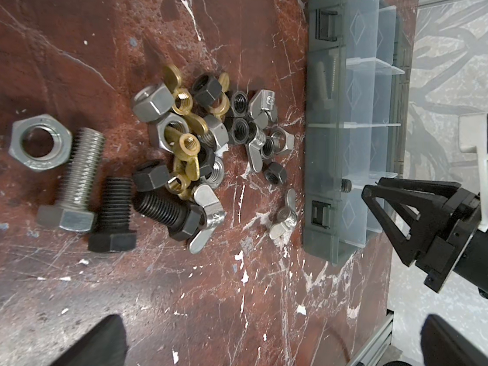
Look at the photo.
(1) To drag the grey organizer box near 360,52 toward the centre of the photo, which way should it be pulled, left or right?
Solution: left
(2) Which half of the photo could you skip when looking for the grey organizer box near 360,52, right or left?
Solution: left
(3) Once the image is turned upside down by a half-turn rotation, is the large silver hex nut near 46,123 on the left or right of the black nut near 150,175?
Solution: right
(4) Counting pixel columns from the left edge, does the large silver hex nut near 46,123 come after the middle column?
Solution: no
(5) Scanning the image from right to left, would you reach the black nut near 150,175 after or before the gripper?
Solution: after
